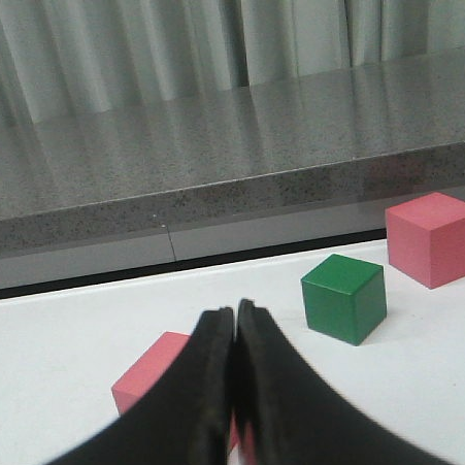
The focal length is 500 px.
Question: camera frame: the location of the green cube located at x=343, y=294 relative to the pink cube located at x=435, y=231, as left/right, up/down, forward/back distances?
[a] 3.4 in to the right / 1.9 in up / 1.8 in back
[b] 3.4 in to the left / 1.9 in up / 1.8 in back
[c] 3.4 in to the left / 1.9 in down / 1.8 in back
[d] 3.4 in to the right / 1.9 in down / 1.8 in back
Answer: c

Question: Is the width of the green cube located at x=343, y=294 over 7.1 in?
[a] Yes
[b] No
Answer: b

